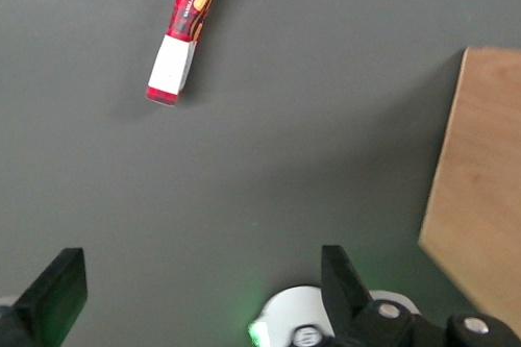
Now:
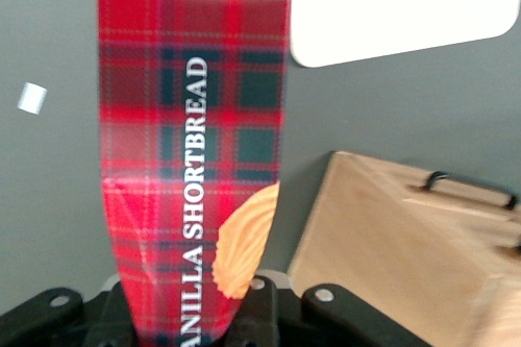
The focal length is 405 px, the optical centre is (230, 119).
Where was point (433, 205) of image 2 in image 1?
out of view
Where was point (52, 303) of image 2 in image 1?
on the gripper
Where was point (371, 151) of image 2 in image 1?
[505, 46]
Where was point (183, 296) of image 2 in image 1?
moved
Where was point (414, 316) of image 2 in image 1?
out of view
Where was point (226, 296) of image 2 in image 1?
moved
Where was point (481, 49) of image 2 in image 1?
out of view
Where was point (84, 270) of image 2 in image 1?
[239, 183]
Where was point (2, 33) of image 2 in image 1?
out of view
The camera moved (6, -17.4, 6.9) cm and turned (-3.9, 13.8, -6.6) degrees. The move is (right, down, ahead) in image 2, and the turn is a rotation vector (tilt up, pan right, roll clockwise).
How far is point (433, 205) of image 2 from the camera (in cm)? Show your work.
Same point in image 1: out of view, so can't triangulate
Depth ≈ 50.0 cm
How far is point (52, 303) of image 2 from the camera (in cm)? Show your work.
Same point in image 1: it moves with the camera, so can't triangulate
Depth ≈ 10.7 cm
